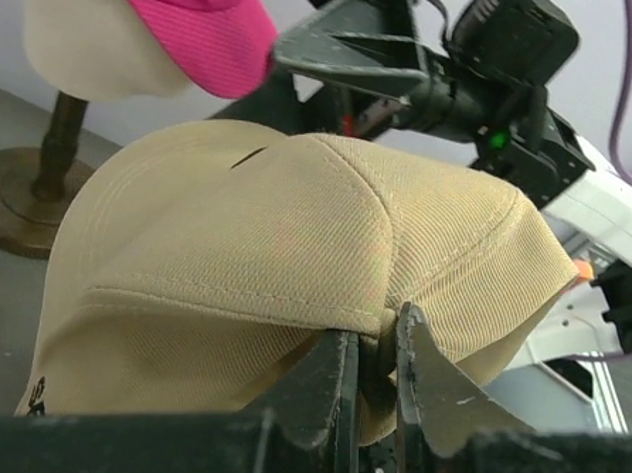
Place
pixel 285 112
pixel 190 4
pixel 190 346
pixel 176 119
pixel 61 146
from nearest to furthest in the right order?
pixel 190 346
pixel 285 112
pixel 190 4
pixel 61 146
pixel 176 119

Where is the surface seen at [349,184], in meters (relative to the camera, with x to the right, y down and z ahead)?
(0.009, -0.014, 0.146)

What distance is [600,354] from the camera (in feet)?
1.924

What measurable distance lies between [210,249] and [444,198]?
6.5 cm

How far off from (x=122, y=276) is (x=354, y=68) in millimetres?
178

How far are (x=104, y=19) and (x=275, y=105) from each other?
0.568ft

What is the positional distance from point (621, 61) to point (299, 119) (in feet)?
1.650

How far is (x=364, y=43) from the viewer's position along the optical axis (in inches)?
11.29

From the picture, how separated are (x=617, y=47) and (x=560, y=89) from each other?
0.082m

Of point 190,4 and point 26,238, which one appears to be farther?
point 26,238

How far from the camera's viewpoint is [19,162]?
677 millimetres

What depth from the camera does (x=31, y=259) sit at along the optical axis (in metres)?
0.631

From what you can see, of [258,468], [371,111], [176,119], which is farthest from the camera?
[176,119]

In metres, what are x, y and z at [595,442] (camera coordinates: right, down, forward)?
(0.017, 0.012, 0.031)

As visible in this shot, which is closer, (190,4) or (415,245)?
(415,245)

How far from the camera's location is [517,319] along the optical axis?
154 millimetres

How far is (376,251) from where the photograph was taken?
5.17 inches

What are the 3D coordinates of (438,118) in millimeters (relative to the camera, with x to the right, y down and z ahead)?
(85, -81, 376)

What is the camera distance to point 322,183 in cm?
15.0

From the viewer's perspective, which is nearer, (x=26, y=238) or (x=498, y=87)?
(x=498, y=87)

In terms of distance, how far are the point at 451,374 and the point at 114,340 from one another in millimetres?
94

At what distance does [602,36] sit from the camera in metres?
0.643

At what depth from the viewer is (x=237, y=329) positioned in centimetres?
13.5
